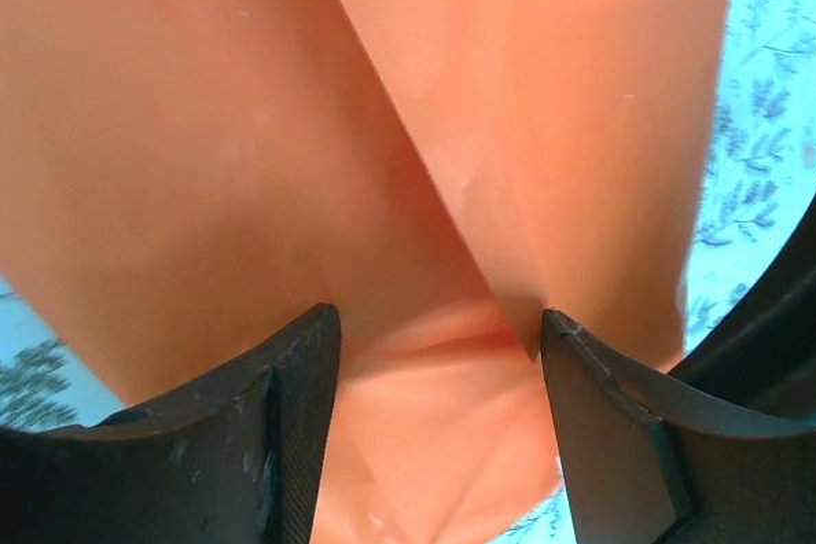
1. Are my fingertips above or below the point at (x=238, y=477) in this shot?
Above.
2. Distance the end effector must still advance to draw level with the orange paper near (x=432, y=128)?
Roughly 4 cm.
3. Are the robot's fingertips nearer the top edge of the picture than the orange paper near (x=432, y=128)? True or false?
False.
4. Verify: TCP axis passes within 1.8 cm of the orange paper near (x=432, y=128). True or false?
False
